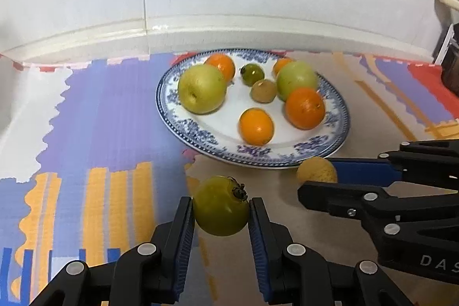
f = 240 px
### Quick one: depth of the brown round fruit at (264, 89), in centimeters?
~25.2 cm

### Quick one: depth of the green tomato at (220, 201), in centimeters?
~10.6 cm

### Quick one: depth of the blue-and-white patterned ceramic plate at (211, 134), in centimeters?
~21.6 cm

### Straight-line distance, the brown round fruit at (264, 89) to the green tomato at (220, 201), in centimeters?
~17.4 cm

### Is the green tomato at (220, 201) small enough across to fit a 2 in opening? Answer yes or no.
yes

